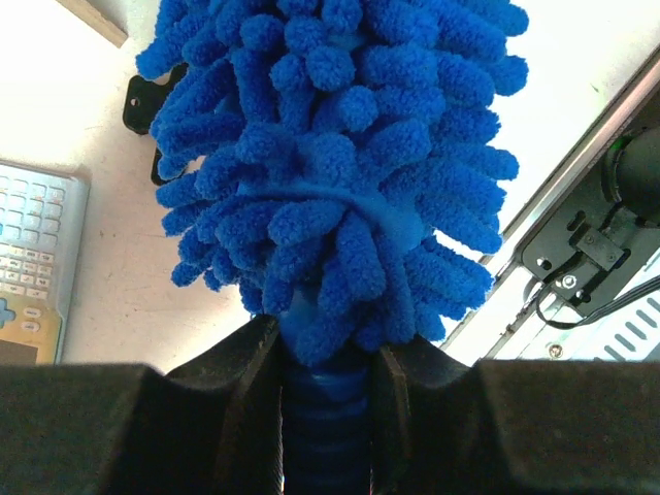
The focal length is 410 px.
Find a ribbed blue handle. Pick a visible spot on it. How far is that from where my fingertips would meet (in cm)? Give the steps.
Where the fingertips would meet: pixel (325, 295), depth ≈ 14.9 cm
Ribbed blue handle: pixel (326, 433), depth ≈ 9.7 cm
Ahead = object depth - fingertip depth = 9.7 - 14.9 = -5.2 cm
Right of the fingertips ≈ 0.1 cm
Down from the fingertips ≈ 2.7 cm
Straight-line distance = √(ahead² + right² + down²) = √((-5.2)² + 0.1² + 2.7²) = 5.9 cm
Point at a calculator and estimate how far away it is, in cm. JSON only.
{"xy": [42, 203], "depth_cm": 27.2}
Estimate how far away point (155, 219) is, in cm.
28.7
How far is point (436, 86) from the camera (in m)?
0.089
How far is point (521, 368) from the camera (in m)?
0.034
